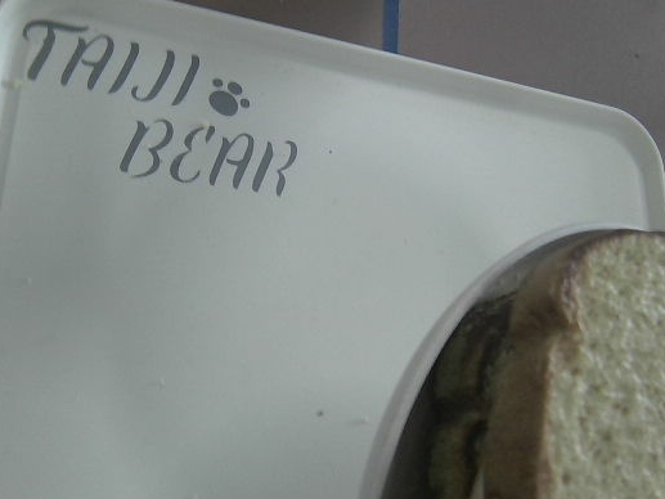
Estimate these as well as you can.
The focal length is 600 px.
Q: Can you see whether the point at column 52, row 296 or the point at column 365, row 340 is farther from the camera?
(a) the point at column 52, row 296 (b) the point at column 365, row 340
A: b
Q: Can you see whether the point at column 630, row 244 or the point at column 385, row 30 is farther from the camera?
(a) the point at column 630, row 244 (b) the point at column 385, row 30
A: b
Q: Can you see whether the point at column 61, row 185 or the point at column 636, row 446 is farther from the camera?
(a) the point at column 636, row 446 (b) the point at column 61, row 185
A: b
